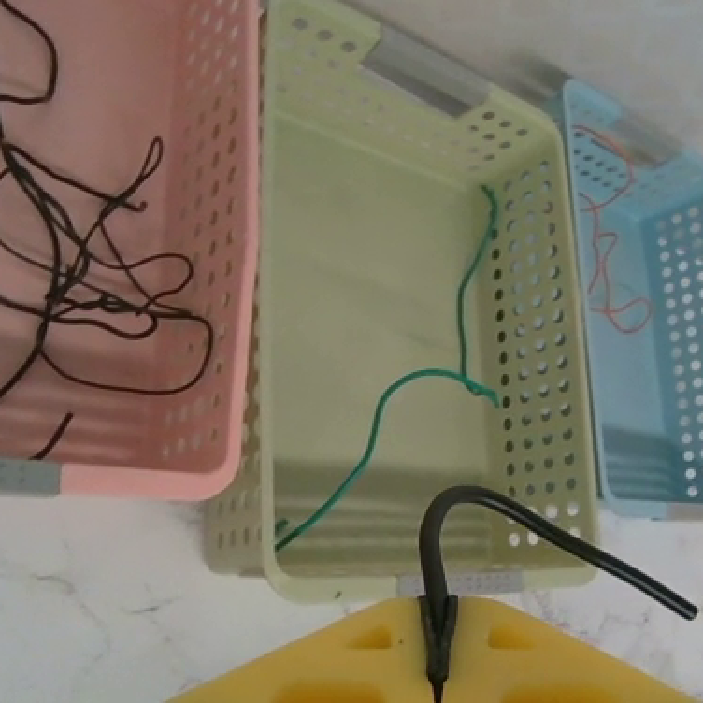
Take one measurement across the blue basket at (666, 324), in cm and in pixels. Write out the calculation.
Real span ≈ 29.1 cm
Opposite edges: (634, 121), (688, 516)
Span in pixels = √((688 - 634)² + (516 - 121)²) = 399 px
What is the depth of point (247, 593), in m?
0.365
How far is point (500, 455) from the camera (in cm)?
47.6
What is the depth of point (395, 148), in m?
0.472
